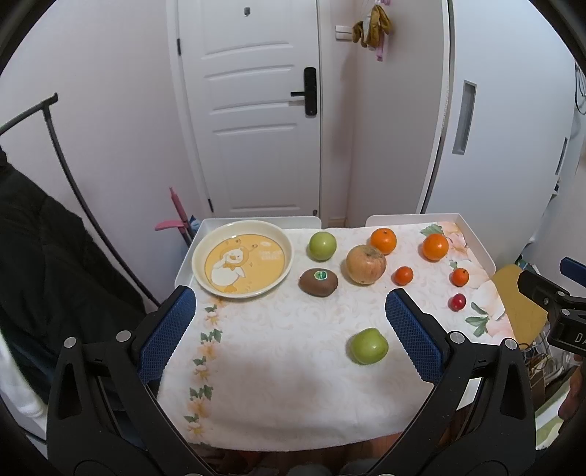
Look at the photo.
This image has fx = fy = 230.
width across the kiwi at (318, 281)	6.4cm
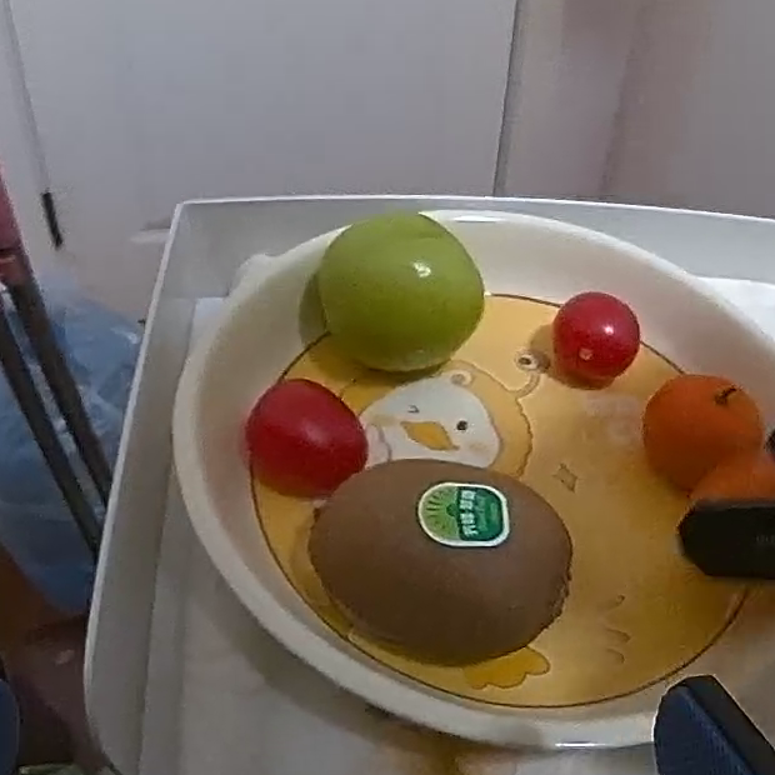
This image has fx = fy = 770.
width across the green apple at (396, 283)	4.8cm
